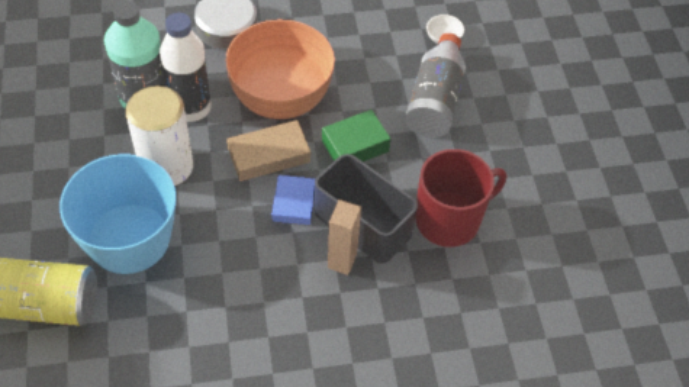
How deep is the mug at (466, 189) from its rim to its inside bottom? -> 8.2 centimeters
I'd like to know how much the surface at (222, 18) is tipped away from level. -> 0 degrees
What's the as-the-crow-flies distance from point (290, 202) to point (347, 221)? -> 13.5 centimeters
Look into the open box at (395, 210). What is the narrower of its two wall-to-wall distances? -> 5.8 centimeters
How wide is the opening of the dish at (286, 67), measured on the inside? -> 13.8 centimeters
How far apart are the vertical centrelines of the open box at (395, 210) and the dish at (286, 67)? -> 24.3 centimeters
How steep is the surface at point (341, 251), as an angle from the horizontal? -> 90 degrees
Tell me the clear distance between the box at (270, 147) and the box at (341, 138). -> 2.5 centimeters
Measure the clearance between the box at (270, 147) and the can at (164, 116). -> 4.8 centimeters
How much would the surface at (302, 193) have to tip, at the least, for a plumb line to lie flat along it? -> 90 degrees
